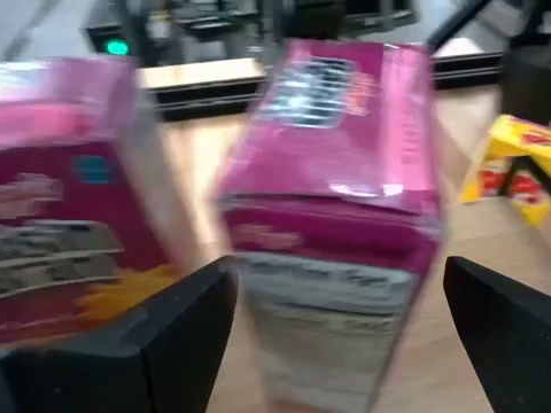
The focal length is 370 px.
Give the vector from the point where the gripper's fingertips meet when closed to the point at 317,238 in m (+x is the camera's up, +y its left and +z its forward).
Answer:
(0.012, 0.011, -0.016)

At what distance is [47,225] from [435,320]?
0.322 meters

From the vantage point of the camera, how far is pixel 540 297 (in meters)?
0.074

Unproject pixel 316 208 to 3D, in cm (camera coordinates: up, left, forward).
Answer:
(0.0, -1.0, 8.6)

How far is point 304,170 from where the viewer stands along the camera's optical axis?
0.302ft

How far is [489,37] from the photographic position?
279.7 centimetres

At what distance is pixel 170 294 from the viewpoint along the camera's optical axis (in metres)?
0.079

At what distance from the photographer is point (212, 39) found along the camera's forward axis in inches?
94.19

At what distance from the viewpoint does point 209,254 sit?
40.1 centimetres

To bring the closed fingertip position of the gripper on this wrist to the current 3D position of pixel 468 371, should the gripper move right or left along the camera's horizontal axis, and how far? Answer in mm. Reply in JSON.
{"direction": "right", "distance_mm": 141}

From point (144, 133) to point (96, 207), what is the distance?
0.087ft

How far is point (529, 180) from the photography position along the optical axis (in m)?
0.315

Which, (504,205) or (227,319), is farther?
(504,205)

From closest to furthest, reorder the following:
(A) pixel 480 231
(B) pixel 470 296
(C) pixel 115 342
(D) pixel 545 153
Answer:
1. (C) pixel 115 342
2. (B) pixel 470 296
3. (D) pixel 545 153
4. (A) pixel 480 231

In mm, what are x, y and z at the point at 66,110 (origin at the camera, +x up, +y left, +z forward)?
(21, 46, 87)

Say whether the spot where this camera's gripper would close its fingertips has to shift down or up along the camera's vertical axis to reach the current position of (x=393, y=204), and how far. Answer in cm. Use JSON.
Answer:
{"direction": "up", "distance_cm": 2.0}

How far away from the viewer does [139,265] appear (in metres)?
0.117

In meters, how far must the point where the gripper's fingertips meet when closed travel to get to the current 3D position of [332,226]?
0.026

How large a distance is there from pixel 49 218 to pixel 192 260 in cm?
5.6

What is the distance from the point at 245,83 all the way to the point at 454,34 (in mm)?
332

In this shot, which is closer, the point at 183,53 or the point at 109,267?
the point at 109,267

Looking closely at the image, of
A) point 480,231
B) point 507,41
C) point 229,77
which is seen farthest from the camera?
point 229,77

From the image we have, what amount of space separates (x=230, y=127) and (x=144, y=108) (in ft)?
1.477

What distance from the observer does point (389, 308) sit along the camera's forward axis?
104 millimetres

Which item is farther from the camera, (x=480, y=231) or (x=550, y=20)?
(x=550, y=20)

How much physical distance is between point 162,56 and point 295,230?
89.68 inches

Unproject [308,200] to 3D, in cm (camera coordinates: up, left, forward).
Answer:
(0.1, -0.8, 8.7)
